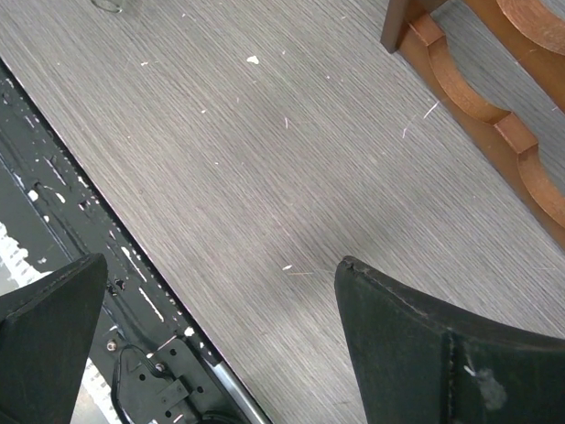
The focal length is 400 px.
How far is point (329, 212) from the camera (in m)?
0.331
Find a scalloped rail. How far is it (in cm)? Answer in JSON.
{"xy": [503, 137], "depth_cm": 26.3}
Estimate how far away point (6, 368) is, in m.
0.084
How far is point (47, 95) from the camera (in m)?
0.410
